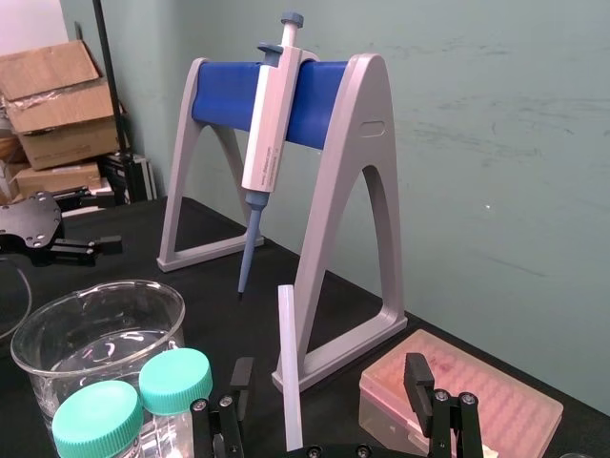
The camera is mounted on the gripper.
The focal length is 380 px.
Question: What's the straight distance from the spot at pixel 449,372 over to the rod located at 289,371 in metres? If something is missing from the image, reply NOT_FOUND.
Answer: That's roughly 0.181 m.

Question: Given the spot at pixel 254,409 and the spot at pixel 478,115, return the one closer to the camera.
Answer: The spot at pixel 254,409 is closest.

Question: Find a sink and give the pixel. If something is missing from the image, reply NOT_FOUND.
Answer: NOT_FOUND

